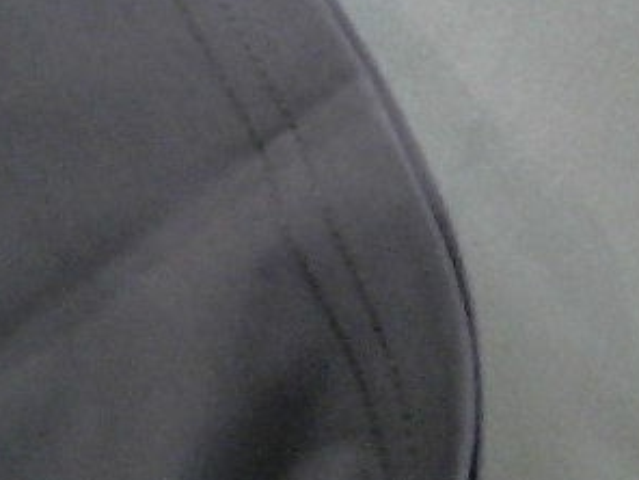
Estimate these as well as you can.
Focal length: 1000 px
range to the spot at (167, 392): 16.5 cm
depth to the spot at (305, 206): 17.2 cm
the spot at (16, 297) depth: 16.6 cm
